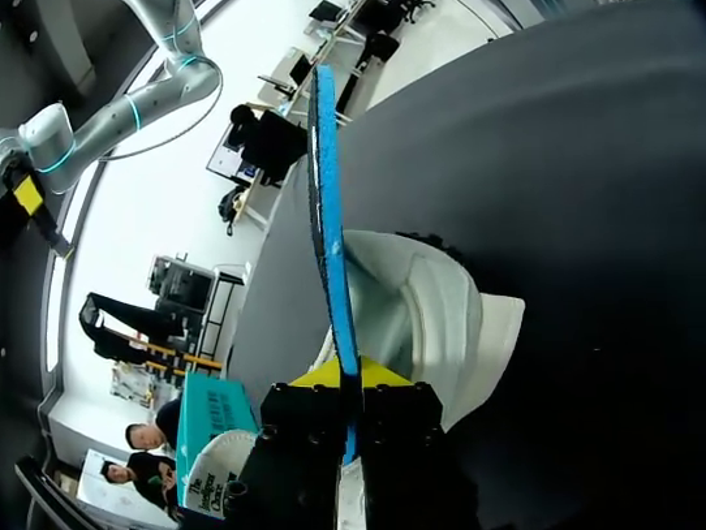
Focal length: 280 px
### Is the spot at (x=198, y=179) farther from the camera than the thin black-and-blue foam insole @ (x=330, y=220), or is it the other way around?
The spot at (x=198, y=179) is farther.

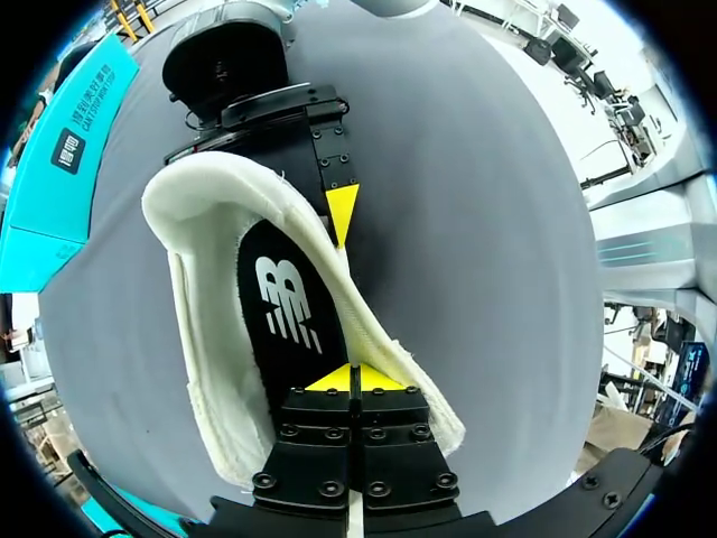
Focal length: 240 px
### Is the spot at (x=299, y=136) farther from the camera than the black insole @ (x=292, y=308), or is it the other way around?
The spot at (x=299, y=136) is farther.

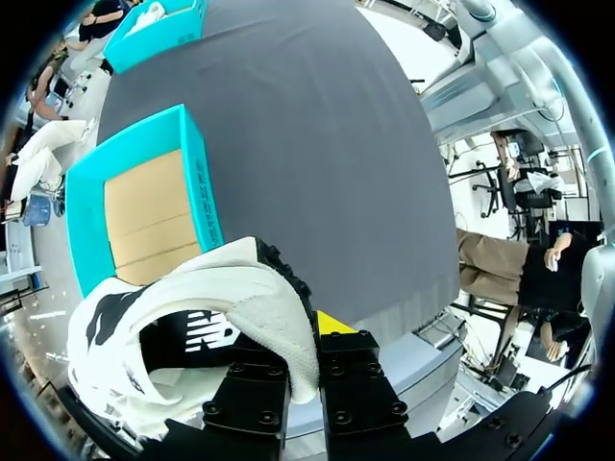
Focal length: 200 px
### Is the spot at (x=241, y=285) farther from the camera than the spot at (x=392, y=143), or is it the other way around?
The spot at (x=392, y=143) is farther.

